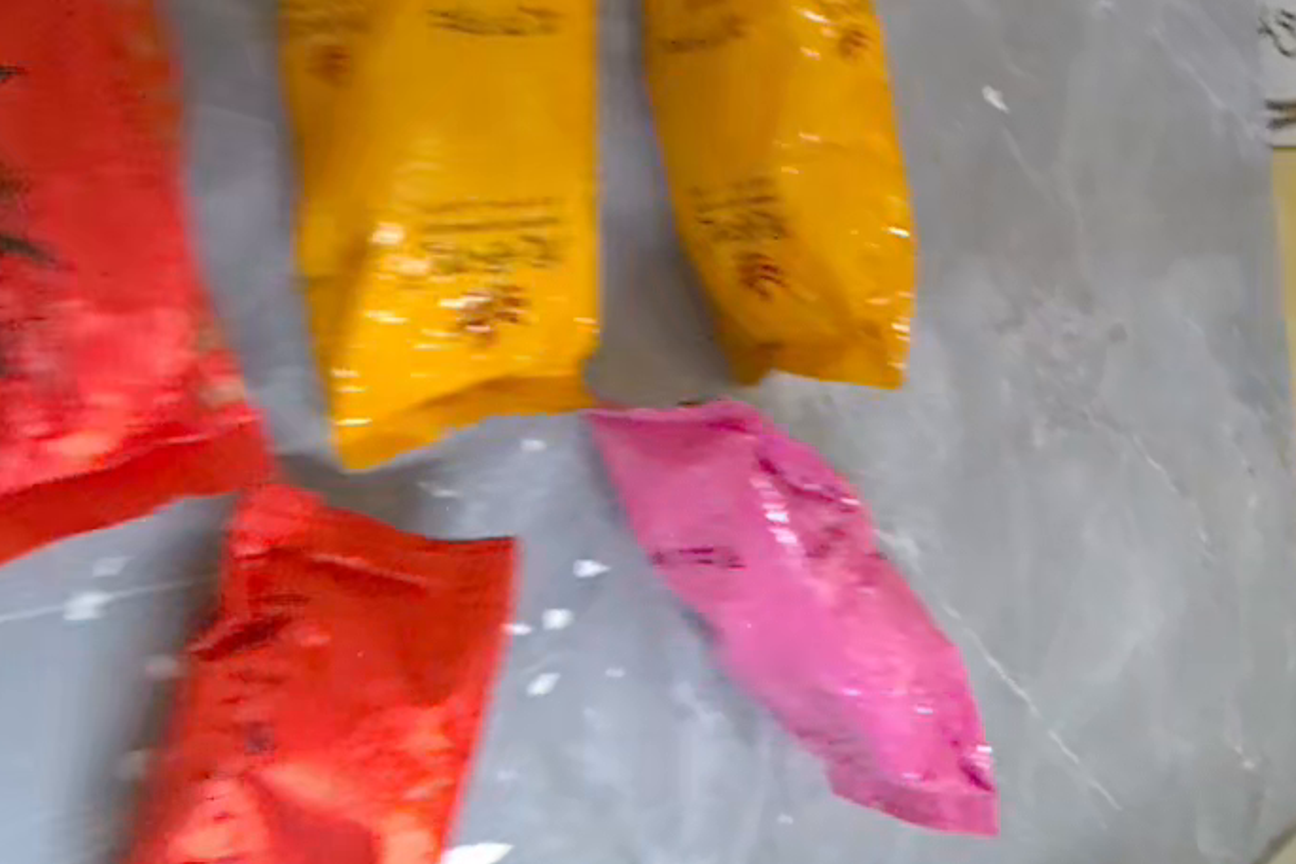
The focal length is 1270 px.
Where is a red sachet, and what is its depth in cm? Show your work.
Position in the image: (297, 742)
Edges: (143, 770), (449, 848)
Span in the image = sqrt((449 - 143)^2 + (848 - 770)^2) = 316 px
True span ≈ 5.4 cm
Depth = focal length * true span / span in the image = 1270 * 5.4 / 316 = 21.7 cm
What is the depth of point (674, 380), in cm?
31.7
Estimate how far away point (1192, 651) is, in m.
0.470
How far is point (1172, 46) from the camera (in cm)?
47.9
